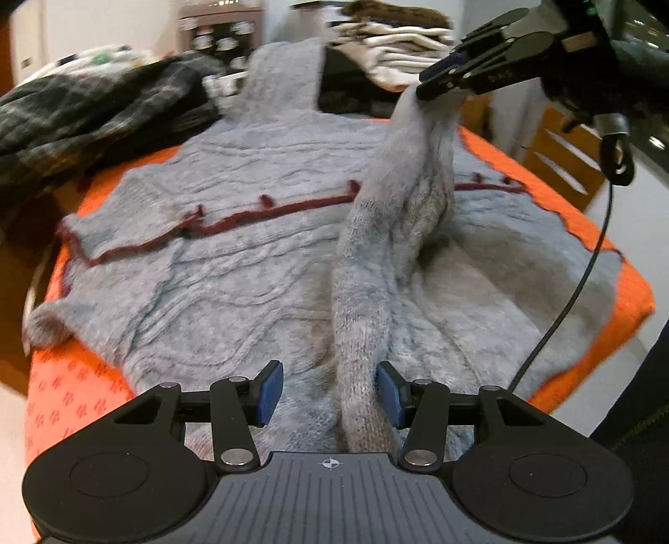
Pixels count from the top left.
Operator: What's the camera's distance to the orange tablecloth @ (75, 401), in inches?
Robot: 6.1 in.
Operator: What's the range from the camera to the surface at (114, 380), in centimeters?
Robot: 17.6 cm.
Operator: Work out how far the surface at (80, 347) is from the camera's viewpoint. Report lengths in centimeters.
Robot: 18.7 cm.
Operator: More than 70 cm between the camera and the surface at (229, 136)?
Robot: No.
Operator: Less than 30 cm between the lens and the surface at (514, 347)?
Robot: Yes.
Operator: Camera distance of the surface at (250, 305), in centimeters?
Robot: 22.2 cm.
